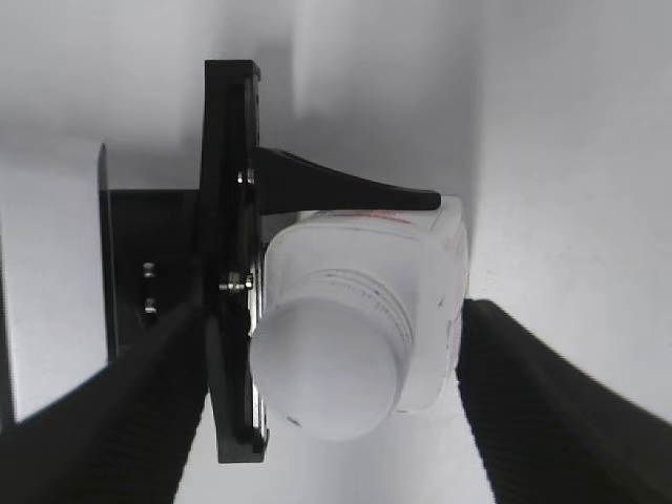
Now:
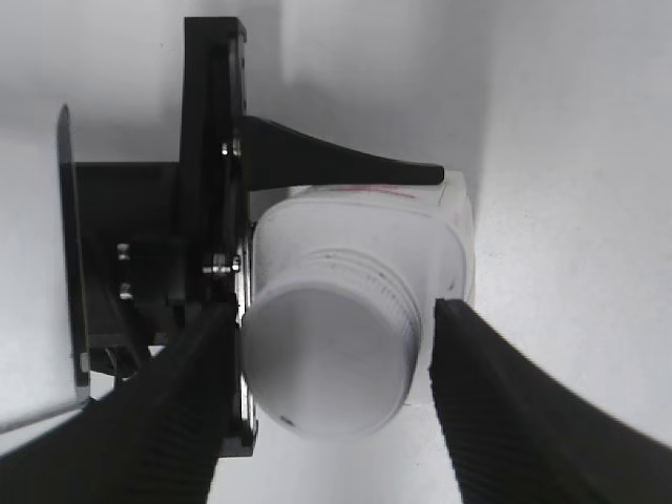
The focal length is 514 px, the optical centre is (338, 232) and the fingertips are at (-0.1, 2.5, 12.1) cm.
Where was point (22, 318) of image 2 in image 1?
[65, 328]
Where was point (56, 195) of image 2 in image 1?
[96, 220]
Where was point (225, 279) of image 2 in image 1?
[239, 296]
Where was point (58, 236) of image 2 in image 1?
[97, 258]
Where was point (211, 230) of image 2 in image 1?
[227, 250]
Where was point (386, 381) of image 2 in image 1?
[380, 387]
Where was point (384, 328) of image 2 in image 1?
[378, 339]
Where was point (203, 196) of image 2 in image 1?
[220, 220]
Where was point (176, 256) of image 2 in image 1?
[195, 274]
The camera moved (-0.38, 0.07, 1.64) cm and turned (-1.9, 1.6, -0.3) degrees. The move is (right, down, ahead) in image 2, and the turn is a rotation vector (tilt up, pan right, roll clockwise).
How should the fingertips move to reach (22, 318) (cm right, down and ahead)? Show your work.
Same point in image 1: (65, 328)
Lens distortion: small
Without the rotation = (65, 328) rotated by (1.9, -1.6, 0.3) degrees = (47, 310)
Disparity in x = 47 - 22 = 25 px
Pixels from centre = 47 - 338 = -291 px
Depth = (focal length * move right - pixels from centre * move ahead) / disparity = (514 * (-0.38) - (-291) * 1.64) / 25 = (-195.32 - (-477.24)) / 25 = 281.92 / 25 = 11.3 cm
Right of the camera = (x - centre x) * depth / focal length = (22 - 338) * 11.3 / 514 = -6.9 cm
Down from the camera = (y - centre y) * depth / focal length = (318 - 232) * 11.3 / 514 = 1.9 cm
Offset = (right, down, depth) - fingertips = (-6.9, 1.9, 11.3) - (-0.1, 2.5, 12.1) = (-6.8, -0.6, -0.8) cm
Would the fingertips close on that exact spot? no
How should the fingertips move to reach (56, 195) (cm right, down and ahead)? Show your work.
Same point in image 1: (96, 220)
Lens distortion: small
Without the rotation = (96, 220) rotated by (1.9, -1.6, 0.3) degrees = (78, 201)
Disparity in x = 78 - 56 = 22 px
Pixels from centre = 78 - 338 = -260 px
Depth = (focal length * move right - pixels from centre * move ahead) / disparity = (514 * (-0.38) - (-260) * 1.64) / 22 = (-195.32 - (-426.4)) / 22 = 231.08 / 22 = 10.5 cm
Right of the camera = (x - centre x) * depth / focal length = (56 - 338) * 10.5 / 514 = -5.8 cm
Down from the camera = (y - centre y) * depth / focal length = (195 - 232) * 10.5 / 514 = -0.8 cm
Offset = (right, down, depth) - fingertips = (-5.8, -0.8, 10.5) - (-0.1, 2.5, 12.1) = (-5.7, -3.3, -1.6) cm
Would the fingertips close on that exact spot? no
